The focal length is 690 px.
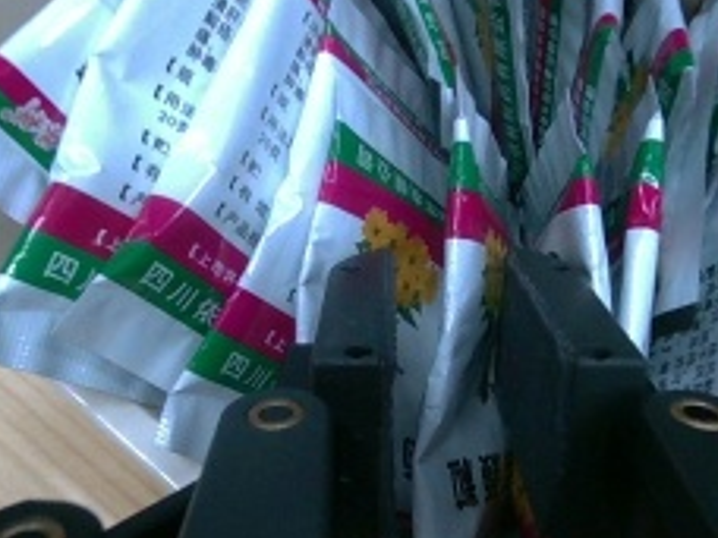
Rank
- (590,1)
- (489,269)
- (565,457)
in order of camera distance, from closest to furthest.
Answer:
1. (565,457)
2. (489,269)
3. (590,1)

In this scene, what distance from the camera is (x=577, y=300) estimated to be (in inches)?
3.05

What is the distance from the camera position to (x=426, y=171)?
123 mm

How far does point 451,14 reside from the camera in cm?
12.5

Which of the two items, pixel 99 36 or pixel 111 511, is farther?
pixel 111 511

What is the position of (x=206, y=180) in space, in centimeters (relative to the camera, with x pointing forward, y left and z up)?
(9.8, 2.2, 1.2)

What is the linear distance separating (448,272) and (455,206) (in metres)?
0.011

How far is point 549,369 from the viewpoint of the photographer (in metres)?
0.072

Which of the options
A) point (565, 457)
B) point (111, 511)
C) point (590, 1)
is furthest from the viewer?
point (111, 511)

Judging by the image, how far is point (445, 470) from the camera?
0.096 metres

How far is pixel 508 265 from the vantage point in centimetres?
9.0

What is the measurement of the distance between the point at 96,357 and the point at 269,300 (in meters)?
0.025

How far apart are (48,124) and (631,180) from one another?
0.275ft

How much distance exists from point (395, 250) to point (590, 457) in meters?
0.051

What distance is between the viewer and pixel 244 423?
67mm

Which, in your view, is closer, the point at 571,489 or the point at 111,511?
the point at 571,489

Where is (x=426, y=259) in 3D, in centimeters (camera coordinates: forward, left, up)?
(11.3, -1.1, 0.2)

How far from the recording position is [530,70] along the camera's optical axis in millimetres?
119

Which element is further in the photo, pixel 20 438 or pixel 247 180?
pixel 20 438

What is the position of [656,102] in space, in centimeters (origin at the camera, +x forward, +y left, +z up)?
(10.3, -4.6, 2.6)

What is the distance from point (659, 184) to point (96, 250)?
0.266ft

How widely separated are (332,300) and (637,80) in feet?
0.208

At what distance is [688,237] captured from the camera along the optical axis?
102 millimetres
